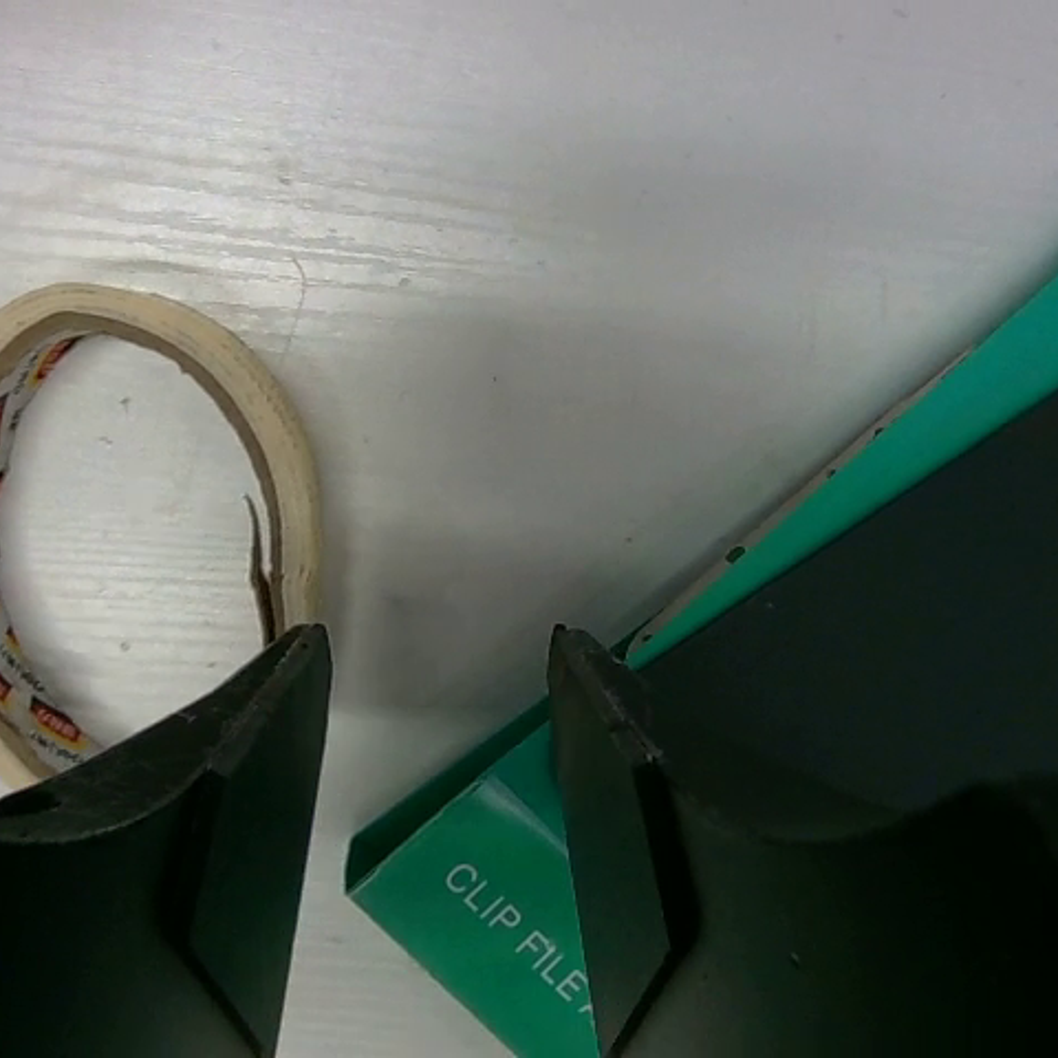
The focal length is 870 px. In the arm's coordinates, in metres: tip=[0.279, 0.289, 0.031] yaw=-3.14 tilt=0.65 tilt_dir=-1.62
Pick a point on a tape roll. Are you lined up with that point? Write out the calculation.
Tape roll: pixel (102, 530)
Going straight down, the gripper lands at: (431, 597)
Error right in the image: about -0.065 m
Error up in the image: about 0.016 m
Image right, in the arm's axes = (cos(yaw), sin(yaw)) = (cos(-3.14), sin(-3.14)) = (-1.000, -0.002)
Image up, in the arm's axes = (-sin(yaw), cos(yaw)) = (0.002, -1.000)
Move = error right * image right + error up * image up = -0.065 * (-1.000, -0.002) + 0.016 * (0.002, -1.000) = (0.065, -0.016) m
Target = tip + move = (0.279, 0.289) + (0.065, -0.016) = (0.344, 0.273) m
Distance to move = sqrt(0.065^2 + (-0.016)^2) = 0.067 m
Lined up (within 0.02 m)? 0.067 >= 0.02, so no
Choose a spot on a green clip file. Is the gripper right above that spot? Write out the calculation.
Green clip file: pixel (466, 871)
Going straight down, the gripper lands at: (431, 597)
Error right in the image: about 0.006 m
Error up in the image: about -0.050 m
Image right, in the arm's axes = (cos(yaw), sin(yaw)) = (cos(-3.14), sin(-3.14)) = (-1.000, -0.002)
Image up, in the arm's axes = (-sin(yaw), cos(yaw)) = (0.002, -1.000)
Move = error right * image right + error up * image up = 0.006 * (-1.000, -0.002) + (-0.050) * (0.002, -1.000) = (-0.006, 0.050) m
Target = tip + move = (0.279, 0.289) + (-0.006, 0.050) = (0.273, 0.339) m
Distance to move = sqrt((-0.006)^2 + 0.050^2) = 0.050 m
Lined up (within 0.02 m)? 0.050 >= 0.02, so no
